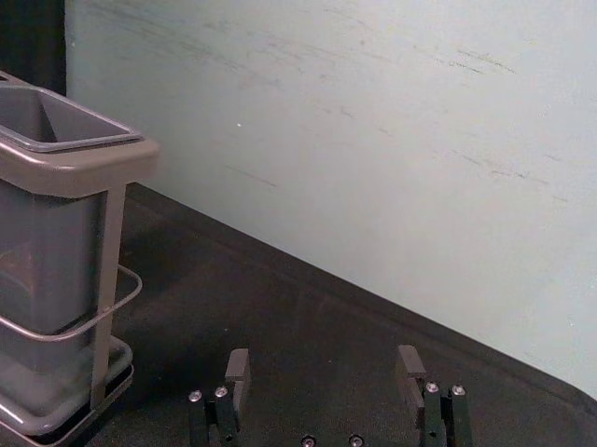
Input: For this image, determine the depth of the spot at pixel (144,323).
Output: about 28.8 centimeters
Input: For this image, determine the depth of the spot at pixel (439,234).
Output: about 67.9 centimeters
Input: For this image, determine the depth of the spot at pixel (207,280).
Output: about 35.3 centimeters
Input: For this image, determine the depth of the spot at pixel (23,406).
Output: about 19.3 centimeters
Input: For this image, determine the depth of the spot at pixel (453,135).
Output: about 61.3 centimeters
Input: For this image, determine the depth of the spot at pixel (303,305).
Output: about 36.2 centimeters
